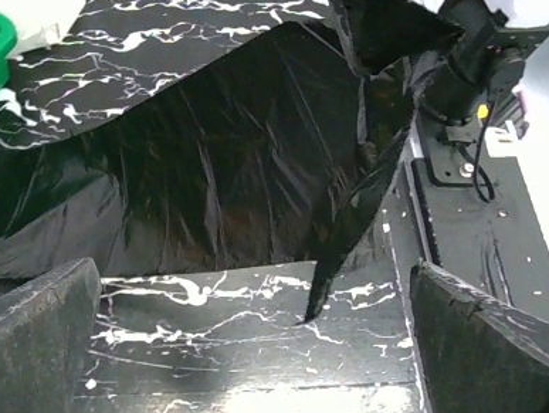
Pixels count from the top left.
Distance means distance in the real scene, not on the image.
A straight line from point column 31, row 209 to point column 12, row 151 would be 6.1 cm long.
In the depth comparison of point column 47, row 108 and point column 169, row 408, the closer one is point column 169, row 408.
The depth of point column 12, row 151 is 45.9 cm.
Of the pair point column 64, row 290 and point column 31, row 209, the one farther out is point column 31, row 209.
